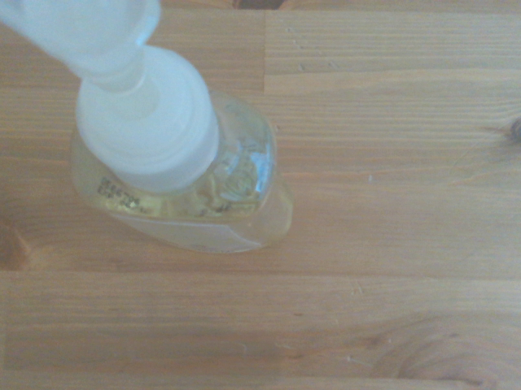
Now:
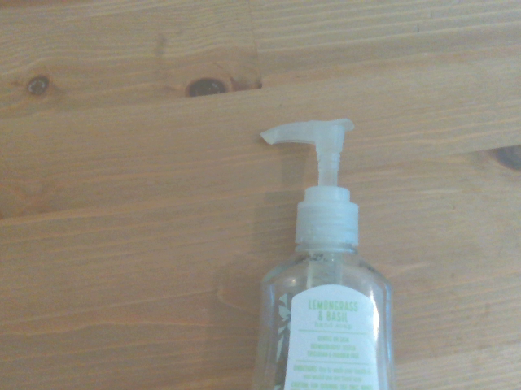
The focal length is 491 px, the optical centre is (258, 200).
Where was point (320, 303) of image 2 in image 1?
out of view
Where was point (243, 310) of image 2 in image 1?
out of view
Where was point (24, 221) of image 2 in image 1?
out of view
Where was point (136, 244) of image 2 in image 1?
out of view
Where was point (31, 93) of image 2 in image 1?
out of view
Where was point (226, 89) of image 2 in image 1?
out of view
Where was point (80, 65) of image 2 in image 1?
out of view
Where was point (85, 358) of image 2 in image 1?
out of view
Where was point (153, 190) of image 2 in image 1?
out of view
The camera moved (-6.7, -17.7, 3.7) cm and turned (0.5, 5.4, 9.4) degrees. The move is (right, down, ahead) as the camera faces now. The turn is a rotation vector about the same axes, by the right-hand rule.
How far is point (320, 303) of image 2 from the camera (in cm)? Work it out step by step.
Match in image 1: out of view, so can't triangulate
Estimated depth ≈ 20.1 cm
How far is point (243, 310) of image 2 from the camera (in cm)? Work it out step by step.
Match in image 1: out of view, so can't triangulate
Estimated depth ≈ 22.9 cm
